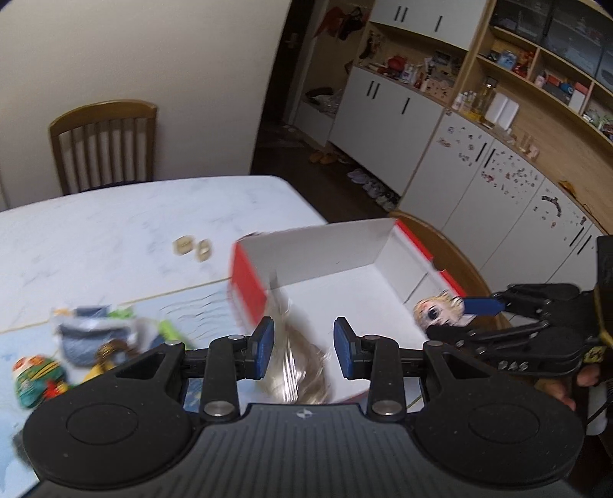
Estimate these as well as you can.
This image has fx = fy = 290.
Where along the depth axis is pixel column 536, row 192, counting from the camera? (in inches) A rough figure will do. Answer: 50 inches
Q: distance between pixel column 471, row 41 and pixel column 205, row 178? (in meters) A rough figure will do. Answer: 1.94 meters
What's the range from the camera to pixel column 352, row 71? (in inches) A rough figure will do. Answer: 85 inches
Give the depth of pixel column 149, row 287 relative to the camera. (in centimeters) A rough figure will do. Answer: 37 centimeters
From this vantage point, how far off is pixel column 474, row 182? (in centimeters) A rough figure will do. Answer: 160 centimeters
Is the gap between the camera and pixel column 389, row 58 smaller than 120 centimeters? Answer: No
